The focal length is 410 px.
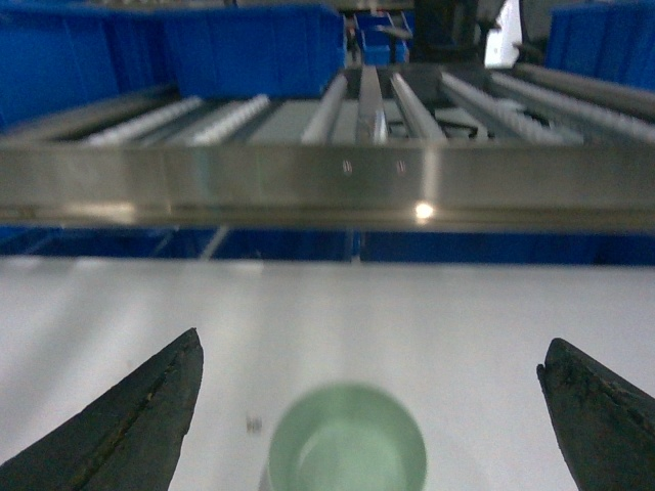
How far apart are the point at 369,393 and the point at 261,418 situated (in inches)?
4.19

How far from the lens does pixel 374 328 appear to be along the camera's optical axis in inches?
18.25

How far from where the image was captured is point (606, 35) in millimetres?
953

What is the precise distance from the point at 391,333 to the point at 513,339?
0.434ft

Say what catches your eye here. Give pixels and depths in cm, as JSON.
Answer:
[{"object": "green bowl", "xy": [347, 441], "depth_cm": 35.3}]

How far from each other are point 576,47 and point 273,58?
794mm

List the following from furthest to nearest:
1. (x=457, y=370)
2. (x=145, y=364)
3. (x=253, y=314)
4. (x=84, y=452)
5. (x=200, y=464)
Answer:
(x=253, y=314) > (x=457, y=370) > (x=200, y=464) > (x=145, y=364) > (x=84, y=452)

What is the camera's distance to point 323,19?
85.5cm

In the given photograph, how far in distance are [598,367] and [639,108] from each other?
88.9 cm

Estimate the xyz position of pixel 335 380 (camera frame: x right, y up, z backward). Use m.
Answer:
(0.000, -0.126, -0.408)

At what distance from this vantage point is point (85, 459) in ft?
0.20

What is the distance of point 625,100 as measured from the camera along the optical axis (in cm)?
78.5

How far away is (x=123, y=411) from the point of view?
71 millimetres

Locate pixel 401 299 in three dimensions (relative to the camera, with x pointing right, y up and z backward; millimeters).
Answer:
(82, -56, -502)

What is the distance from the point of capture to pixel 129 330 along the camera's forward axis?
1.563 ft

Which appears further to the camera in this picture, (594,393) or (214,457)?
(214,457)

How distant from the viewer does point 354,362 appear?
1.397 feet

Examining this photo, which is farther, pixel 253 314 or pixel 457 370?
pixel 253 314
